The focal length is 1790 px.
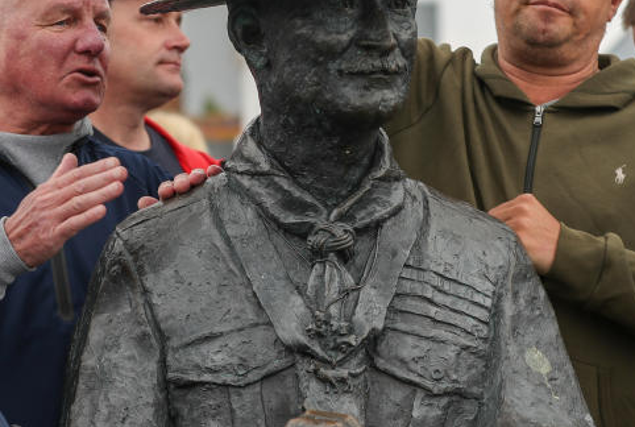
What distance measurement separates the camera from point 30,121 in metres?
4.61

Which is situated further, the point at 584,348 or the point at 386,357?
the point at 584,348

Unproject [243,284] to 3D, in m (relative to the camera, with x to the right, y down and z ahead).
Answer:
(-0.15, 0.14, 3.59)

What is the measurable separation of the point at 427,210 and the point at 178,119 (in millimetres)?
4714

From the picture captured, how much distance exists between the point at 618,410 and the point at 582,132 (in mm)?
726

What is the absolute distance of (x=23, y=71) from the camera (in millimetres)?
4567

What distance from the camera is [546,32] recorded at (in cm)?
462

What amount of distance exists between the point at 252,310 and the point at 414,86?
1.23m

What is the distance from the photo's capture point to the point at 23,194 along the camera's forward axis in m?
4.41

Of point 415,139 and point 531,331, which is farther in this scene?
point 415,139

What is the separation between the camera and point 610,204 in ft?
14.5

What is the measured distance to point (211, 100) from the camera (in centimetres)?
3205

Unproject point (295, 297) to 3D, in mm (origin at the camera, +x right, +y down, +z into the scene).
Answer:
(-43, 166, 3564)

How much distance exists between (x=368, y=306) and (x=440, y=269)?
18 cm

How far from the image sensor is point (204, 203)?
3.71 m

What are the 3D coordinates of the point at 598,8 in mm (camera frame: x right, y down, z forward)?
(743, -541, 4698)

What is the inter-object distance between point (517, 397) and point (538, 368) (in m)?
0.09

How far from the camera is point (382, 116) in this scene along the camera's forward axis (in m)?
3.51

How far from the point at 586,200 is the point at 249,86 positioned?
51.3 feet

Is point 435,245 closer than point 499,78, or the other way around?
point 435,245

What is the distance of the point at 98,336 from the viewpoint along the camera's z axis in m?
3.56
